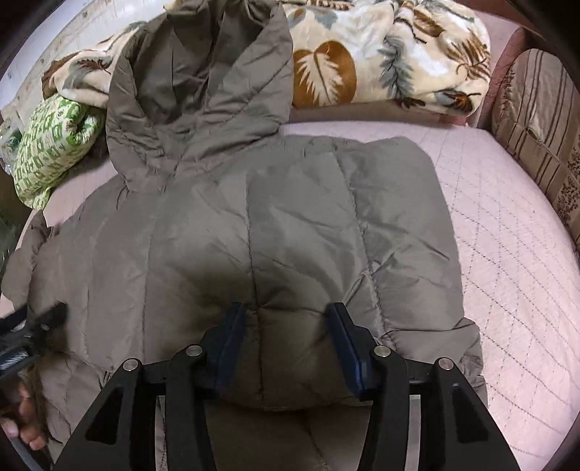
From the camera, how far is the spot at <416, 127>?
Depth: 29 cm.
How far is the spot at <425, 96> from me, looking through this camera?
Its depth is about 23 cm.
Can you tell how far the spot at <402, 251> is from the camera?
It's 11 cm away.
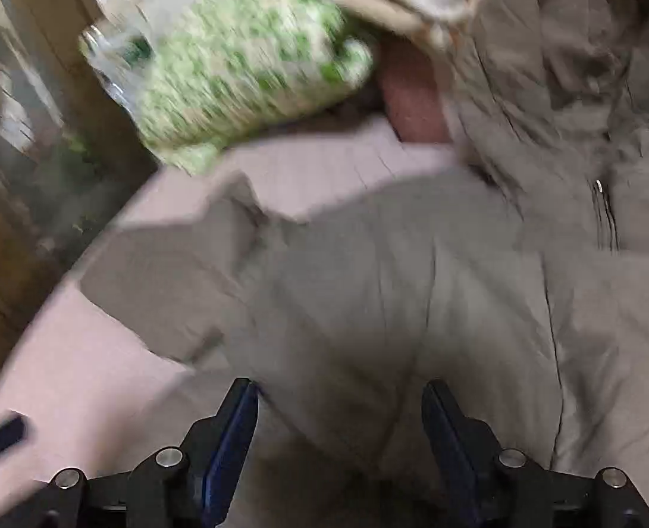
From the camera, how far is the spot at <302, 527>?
Depth: 13 cm.
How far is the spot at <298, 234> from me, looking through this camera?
Its depth is about 32 cm.
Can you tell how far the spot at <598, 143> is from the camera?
It's 25 cm away.
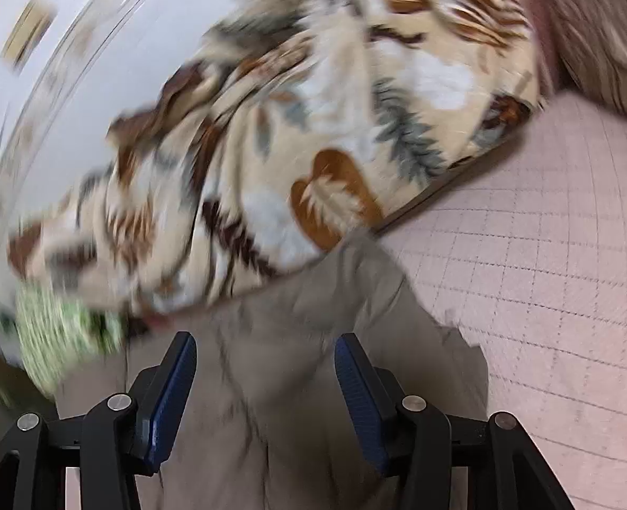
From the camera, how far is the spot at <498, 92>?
Depth: 29 cm.
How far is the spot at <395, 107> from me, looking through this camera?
Its depth is about 32 cm.
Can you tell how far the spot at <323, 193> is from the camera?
It's 38 cm away.
